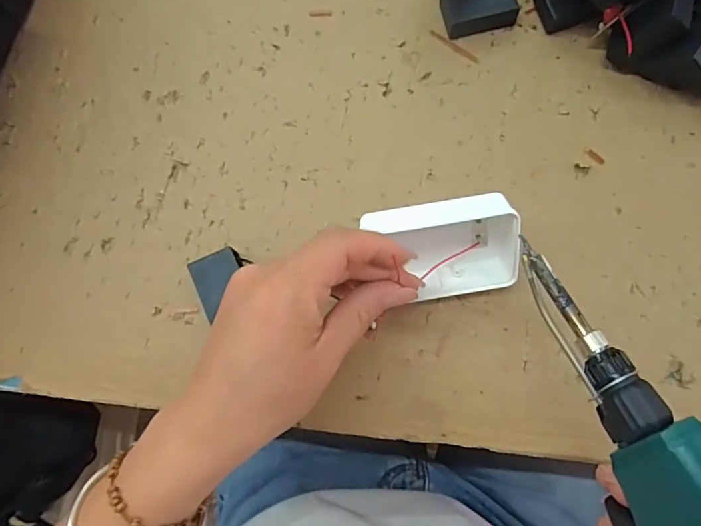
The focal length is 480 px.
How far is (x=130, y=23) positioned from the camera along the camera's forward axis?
14.67 inches

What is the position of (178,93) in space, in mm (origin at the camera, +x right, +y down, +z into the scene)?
(-117, -118, 356)

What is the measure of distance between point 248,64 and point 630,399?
0.317 m

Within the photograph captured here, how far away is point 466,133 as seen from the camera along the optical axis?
321mm

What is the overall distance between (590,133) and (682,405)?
0.592 ft

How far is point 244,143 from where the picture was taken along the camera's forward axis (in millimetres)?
340

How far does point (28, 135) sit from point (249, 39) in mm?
164

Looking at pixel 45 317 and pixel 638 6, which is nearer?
pixel 638 6

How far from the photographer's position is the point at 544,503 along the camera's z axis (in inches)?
15.06

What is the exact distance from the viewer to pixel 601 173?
30.2 cm

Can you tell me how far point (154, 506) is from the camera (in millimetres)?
218

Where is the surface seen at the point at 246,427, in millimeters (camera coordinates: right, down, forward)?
(-44, 71, 215)

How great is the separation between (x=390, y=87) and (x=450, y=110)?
1.77 inches

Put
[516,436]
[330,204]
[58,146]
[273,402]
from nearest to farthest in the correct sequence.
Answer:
[273,402] → [516,436] → [330,204] → [58,146]

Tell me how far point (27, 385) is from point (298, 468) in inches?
7.87

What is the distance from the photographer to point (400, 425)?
11.27 inches

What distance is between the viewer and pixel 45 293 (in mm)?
334

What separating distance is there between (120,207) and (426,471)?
316mm

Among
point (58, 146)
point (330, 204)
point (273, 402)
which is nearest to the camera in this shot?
point (273, 402)

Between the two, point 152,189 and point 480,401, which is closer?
point 480,401

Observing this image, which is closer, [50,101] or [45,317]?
[45,317]

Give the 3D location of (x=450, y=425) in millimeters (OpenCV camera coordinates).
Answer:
(60, 97, 282)

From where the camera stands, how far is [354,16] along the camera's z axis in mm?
354
